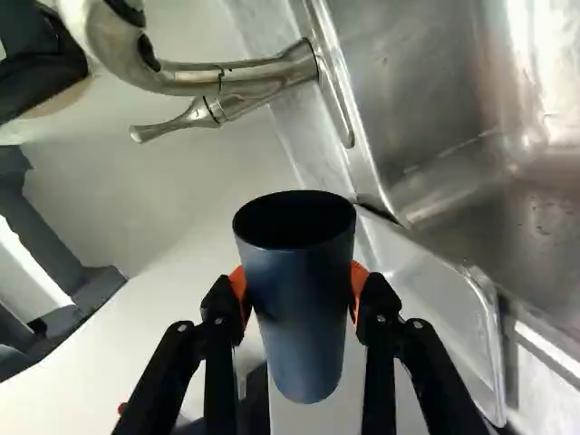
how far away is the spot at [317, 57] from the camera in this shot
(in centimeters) 28.1
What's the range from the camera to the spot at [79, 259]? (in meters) 0.440
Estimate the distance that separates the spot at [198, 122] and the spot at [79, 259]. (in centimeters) 40.3
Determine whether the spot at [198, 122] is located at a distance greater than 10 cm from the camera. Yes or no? Yes
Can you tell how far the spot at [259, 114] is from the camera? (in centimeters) 40.6
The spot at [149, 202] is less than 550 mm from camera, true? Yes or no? Yes
